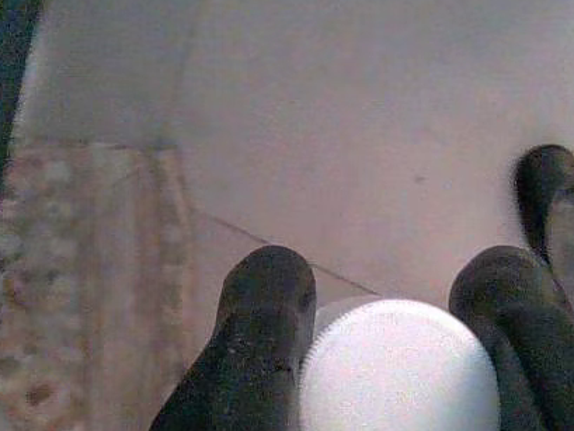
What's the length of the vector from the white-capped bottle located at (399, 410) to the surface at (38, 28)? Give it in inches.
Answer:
~30.3 inches
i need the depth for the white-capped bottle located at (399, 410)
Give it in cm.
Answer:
Roughly 7.1 centimeters from the viewpoint.
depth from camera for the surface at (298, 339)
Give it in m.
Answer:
Its depth is about 0.076 meters.
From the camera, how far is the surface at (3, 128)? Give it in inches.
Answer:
Somewhere near 29.5 inches.
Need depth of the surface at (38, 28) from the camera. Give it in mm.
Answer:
Roughly 732 millimeters from the viewpoint.
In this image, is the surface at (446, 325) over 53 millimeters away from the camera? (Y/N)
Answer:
Y
